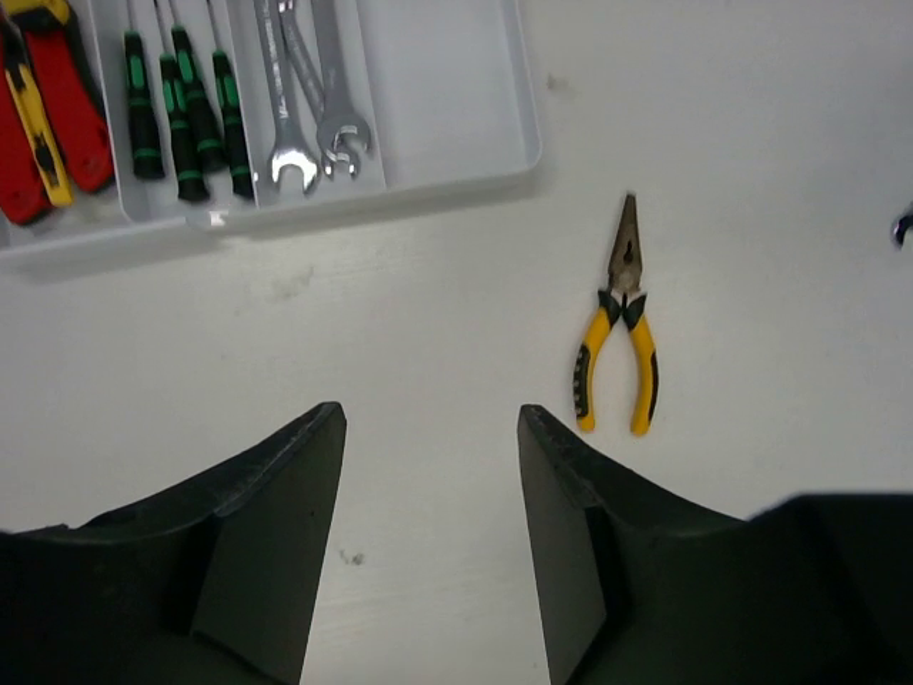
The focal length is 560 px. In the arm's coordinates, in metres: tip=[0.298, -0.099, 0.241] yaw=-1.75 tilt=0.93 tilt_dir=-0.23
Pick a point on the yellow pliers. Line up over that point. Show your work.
Yellow pliers: pixel (622, 300)
Where the gripper would land: (418, 393)
Offset right in the picture ≈ 0.138 m
Offset up in the picture ≈ 0.064 m
Picture right, in the arm's axes = (cos(yaw), sin(yaw)) = (cos(-1.75), sin(-1.75)) = (-0.178, -0.984)
Picture up, in the arm's axes = (-sin(yaw), cos(yaw)) = (0.984, -0.178)
Move = offset right × picture right + offset up × picture up = 0.138 × (-0.178, -0.984) + 0.064 × (0.984, -0.178) = (0.038, -0.147) m
Goal = tip + move = (0.298, -0.099) + (0.038, -0.147) = (0.336, -0.246) m
Length of the move = √(0.038² + (-0.147)²) = 0.152 m
Lined up to begin with (within 0.02 m)? 0.152 ≥ 0.02, so no
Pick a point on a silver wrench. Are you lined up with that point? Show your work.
Silver wrench: pixel (290, 150)
Where the gripper would land: (418, 393)
Offset right in the picture ≈ -0.086 m
Offset up in the picture ≈ 0.160 m
Picture right, in the arm's axes = (cos(yaw), sin(yaw)) = (cos(-1.75), sin(-1.75)) = (-0.178, -0.984)
Picture up, in the arm's axes = (-sin(yaw), cos(yaw)) = (0.984, -0.178)
Move = offset right × picture right + offset up × picture up = -0.086 × (-0.178, -0.984) + 0.160 × (0.984, -0.178) = (0.173, 0.056) m
Goal = tip + move = (0.298, -0.099) + (0.173, 0.056) = (0.471, -0.043) m
Length of the move = √(0.173² + 0.056²) = 0.182 m
Lined up (within 0.02 m)? 0.182 ≥ 0.02, so no
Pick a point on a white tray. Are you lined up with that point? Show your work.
White tray: pixel (438, 72)
Where the gripper would land: (418, 393)
Offset right in the picture ≈ 0.012 m
Offset up in the picture ≈ 0.219 m
Picture right, in the arm's axes = (cos(yaw), sin(yaw)) = (cos(-1.75), sin(-1.75)) = (-0.178, -0.984)
Picture up, in the arm's axes = (-sin(yaw), cos(yaw)) = (0.984, -0.178)
Move = offset right × picture right + offset up × picture up = 0.012 × (-0.178, -0.984) + 0.219 × (0.984, -0.178) = (0.213, -0.051) m
Goal = tip + move = (0.298, -0.099) + (0.213, -0.051) = (0.511, -0.150) m
Length of the move = √(0.213² + (-0.051)²) = 0.219 m
Lined up (within 0.02 m)? 0.219 ≥ 0.02, so no
